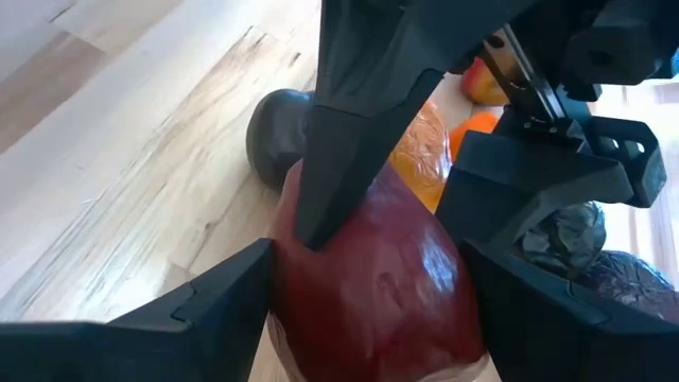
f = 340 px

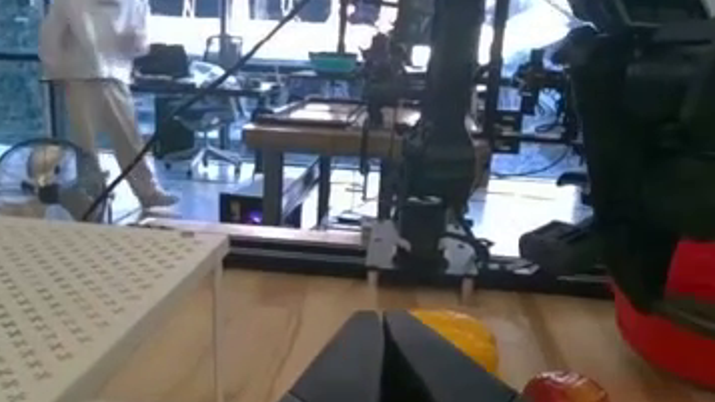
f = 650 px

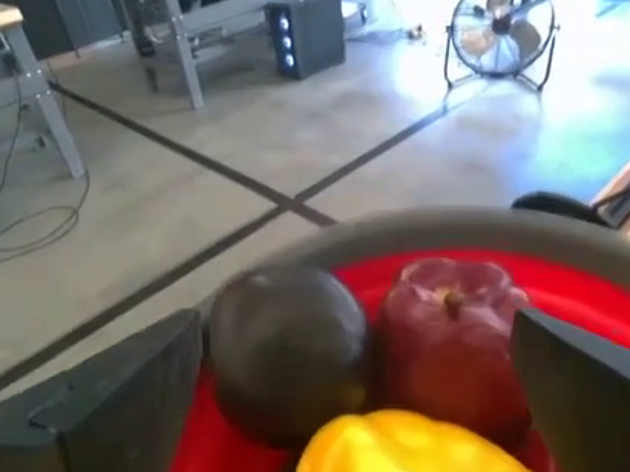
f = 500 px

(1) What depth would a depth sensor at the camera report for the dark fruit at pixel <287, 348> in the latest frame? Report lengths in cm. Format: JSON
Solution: {"value_cm": 13.9}
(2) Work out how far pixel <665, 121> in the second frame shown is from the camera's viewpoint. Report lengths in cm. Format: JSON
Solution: {"value_cm": 39.0}
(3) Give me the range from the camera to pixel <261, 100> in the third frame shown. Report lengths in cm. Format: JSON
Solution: {"value_cm": 332.1}
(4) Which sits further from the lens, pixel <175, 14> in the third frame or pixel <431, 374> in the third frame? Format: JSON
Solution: {"value": "pixel <175, 14> in the third frame"}
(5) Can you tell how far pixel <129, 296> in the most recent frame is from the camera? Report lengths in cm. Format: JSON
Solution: {"value_cm": 189.0}
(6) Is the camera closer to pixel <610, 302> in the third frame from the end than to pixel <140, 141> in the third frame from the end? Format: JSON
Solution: {"value": true}
